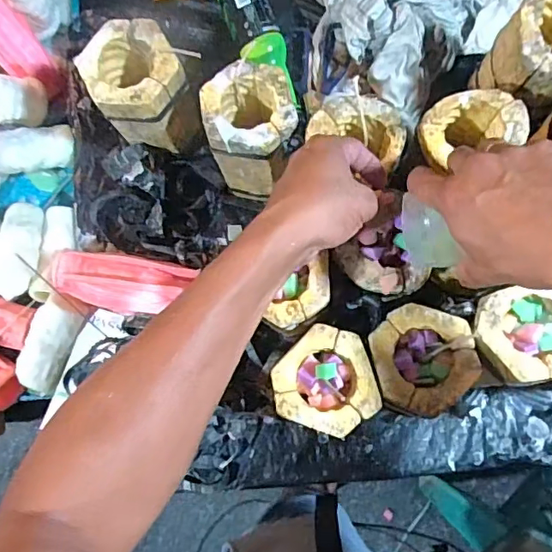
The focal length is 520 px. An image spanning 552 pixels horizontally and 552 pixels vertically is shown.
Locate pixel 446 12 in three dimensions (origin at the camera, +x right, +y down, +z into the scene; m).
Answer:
(0.196, -0.304, 0.603)

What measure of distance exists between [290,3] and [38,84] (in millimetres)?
329

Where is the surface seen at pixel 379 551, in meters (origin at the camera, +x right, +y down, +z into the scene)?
(0.233, 0.623, 1.183)

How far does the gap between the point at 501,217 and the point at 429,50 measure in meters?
0.36

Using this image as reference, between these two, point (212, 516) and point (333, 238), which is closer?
point (333, 238)

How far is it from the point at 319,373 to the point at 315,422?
0.04 meters

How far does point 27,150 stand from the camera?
0.63 meters

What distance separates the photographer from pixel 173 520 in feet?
4.10

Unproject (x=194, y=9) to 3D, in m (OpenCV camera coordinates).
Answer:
(-0.100, -0.325, 0.638)

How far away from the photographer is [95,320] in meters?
0.60

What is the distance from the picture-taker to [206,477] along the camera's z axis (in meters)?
0.56

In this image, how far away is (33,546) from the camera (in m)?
0.27

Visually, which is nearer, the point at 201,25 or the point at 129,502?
the point at 129,502

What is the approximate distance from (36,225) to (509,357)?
529 millimetres

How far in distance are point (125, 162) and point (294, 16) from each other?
28.3 cm

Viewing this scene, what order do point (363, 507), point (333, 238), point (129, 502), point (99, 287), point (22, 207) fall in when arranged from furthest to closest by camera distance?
point (363, 507), point (22, 207), point (99, 287), point (333, 238), point (129, 502)

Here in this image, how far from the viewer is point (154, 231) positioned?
0.60 meters

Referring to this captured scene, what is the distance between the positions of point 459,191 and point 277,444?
14.13 inches

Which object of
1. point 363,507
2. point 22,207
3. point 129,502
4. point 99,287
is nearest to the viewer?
point 129,502

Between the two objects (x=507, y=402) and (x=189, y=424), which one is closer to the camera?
(x=189, y=424)

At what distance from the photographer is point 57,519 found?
288 mm

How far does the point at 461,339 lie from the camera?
17.58 inches

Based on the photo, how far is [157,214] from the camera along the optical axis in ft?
1.94
